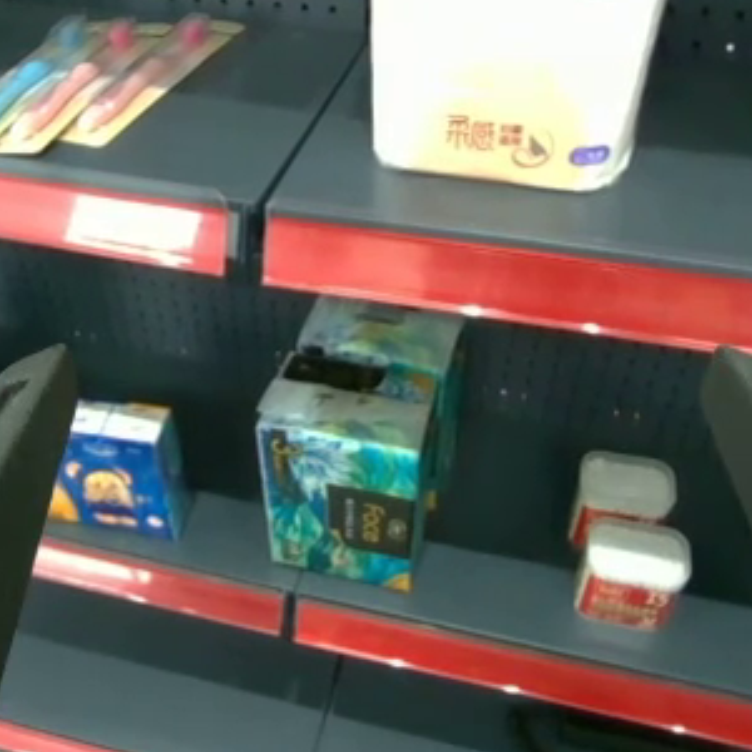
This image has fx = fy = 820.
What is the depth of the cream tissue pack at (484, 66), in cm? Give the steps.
True span ≈ 15.2 cm
Endpoints: (374, 66), (647, 66)
Apparent span = 647 − 374 = 273 px
Depth = focal length × true span / apparent span = 820 × 15.2 / 273 = 45.7 cm
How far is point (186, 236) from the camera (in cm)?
49.1
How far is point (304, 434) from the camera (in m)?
0.638
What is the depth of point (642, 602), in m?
0.702
